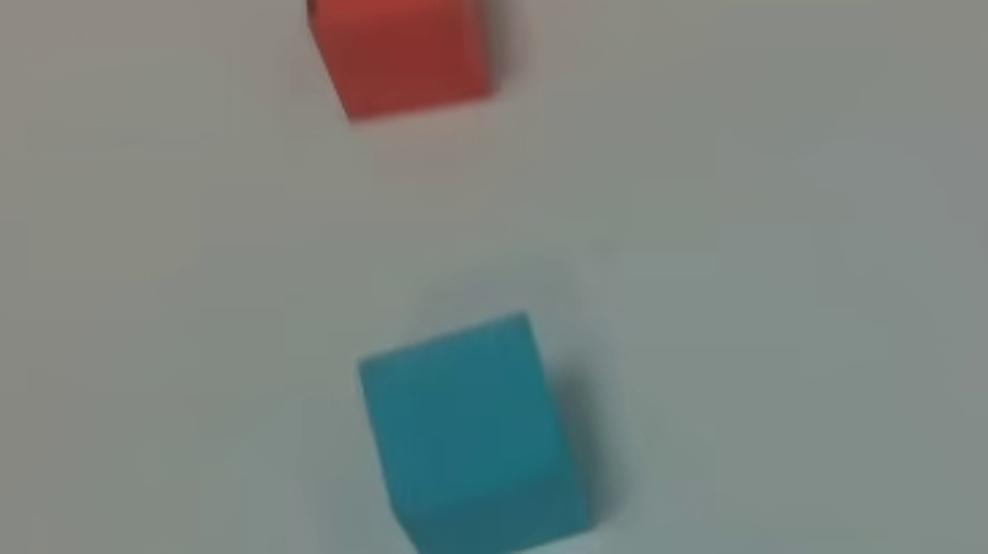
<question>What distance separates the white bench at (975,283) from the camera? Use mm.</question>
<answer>388 mm</answer>
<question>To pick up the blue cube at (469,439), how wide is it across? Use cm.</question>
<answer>3.9 cm</answer>
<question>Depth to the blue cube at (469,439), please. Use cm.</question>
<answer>34.4 cm</answer>
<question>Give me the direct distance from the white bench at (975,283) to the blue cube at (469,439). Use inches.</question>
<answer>5.2 in</answer>
